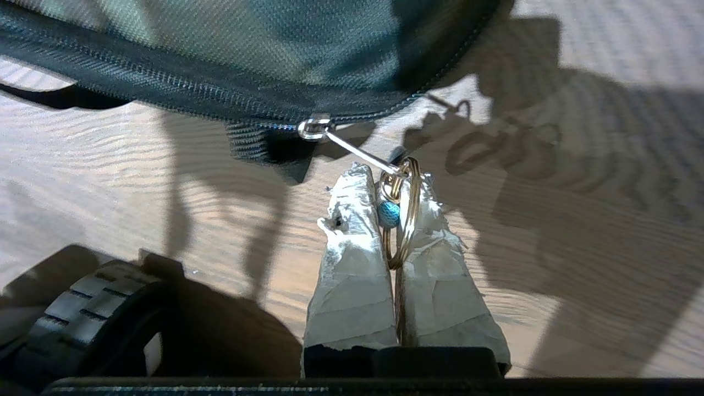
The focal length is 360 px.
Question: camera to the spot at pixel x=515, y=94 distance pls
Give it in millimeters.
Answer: 246

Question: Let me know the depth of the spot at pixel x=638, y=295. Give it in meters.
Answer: 0.280

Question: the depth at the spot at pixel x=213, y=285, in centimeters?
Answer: 39.3

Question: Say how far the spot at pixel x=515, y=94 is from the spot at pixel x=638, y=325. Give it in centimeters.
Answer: 22.0

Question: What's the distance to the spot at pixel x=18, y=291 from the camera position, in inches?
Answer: 18.4

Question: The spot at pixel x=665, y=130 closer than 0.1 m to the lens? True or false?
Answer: false

